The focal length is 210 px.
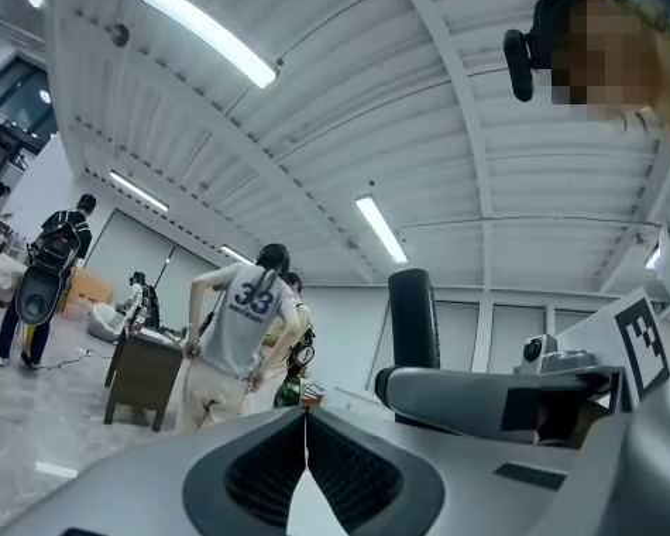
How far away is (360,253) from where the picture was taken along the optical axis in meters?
3.655

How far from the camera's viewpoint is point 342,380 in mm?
3612

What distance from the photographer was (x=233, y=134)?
6.243ft

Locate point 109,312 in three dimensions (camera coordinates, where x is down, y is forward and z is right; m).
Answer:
(0.674, 2.623, -4.167)

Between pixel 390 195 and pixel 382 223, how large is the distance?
1.183 ft

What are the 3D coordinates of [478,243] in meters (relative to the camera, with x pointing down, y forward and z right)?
(-0.352, 2.532, 1.821)

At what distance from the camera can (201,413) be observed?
66.1cm

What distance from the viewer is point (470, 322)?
305.9 centimetres

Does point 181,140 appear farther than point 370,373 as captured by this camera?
No

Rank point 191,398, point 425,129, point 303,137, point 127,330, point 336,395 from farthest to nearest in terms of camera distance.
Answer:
point 336,395 → point 303,137 → point 425,129 → point 127,330 → point 191,398

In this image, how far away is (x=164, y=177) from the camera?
2.812 metres

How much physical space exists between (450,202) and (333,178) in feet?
4.219

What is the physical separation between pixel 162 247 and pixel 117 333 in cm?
222.9

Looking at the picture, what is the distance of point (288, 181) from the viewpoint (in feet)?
8.048

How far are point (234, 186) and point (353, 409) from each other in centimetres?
367.2

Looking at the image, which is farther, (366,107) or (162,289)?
(162,289)

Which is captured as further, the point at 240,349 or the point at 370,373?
the point at 370,373

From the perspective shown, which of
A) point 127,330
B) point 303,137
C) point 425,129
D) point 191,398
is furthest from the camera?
point 303,137

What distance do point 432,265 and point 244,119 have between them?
3158 millimetres

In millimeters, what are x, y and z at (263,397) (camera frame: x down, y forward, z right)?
(973, 1364, -529)

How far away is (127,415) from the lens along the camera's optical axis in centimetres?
101.3

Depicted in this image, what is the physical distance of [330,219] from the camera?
3040mm

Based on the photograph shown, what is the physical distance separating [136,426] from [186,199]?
3.451 meters
